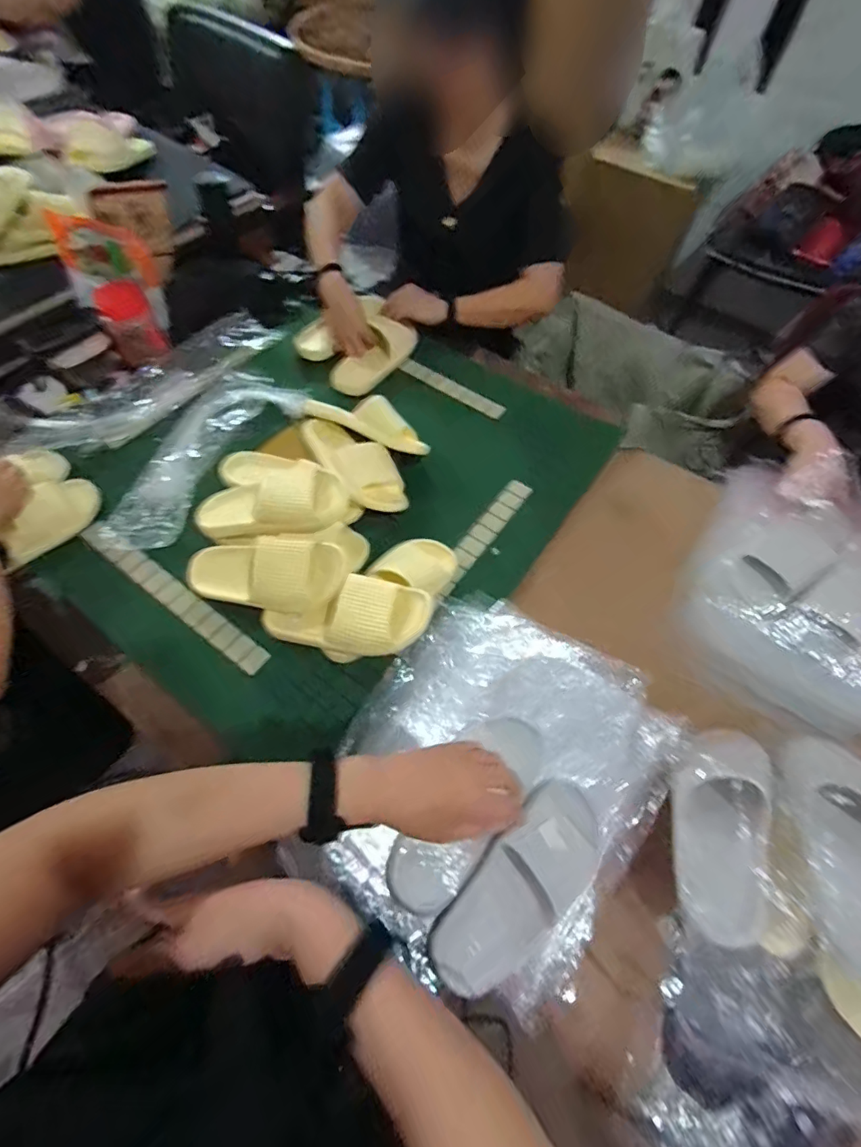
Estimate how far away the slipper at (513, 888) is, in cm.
58.0
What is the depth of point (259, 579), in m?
0.708
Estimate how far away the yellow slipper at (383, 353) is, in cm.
104.7
